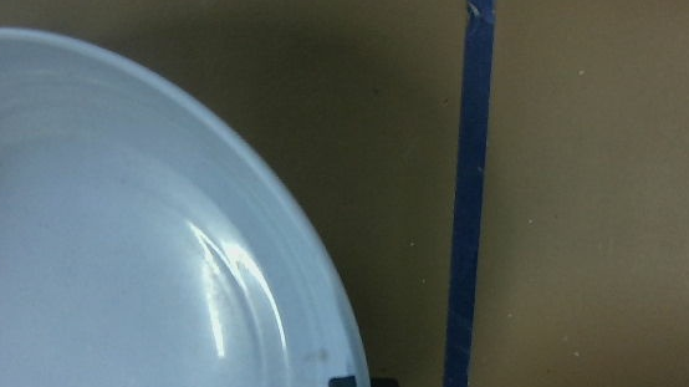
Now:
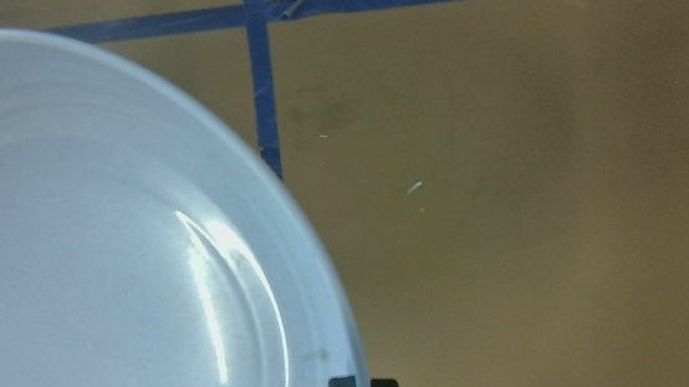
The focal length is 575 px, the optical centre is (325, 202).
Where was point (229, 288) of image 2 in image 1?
moved
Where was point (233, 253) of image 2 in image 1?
moved
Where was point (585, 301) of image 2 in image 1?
hidden
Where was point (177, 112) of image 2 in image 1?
moved
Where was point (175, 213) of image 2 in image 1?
moved
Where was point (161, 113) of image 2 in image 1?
moved
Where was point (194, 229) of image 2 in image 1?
moved
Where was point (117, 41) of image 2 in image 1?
out of view
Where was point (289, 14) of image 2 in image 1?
out of view
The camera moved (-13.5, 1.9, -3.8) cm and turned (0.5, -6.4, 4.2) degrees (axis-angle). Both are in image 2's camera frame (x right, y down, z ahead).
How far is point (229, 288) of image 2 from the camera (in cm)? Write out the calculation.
Match in image 1: it moved, so can't triangulate
Estimated depth ≈ 15.8 cm
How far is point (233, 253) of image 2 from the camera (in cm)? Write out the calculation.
Match in image 1: it moved, so can't triangulate
Estimated depth ≈ 15.7 cm
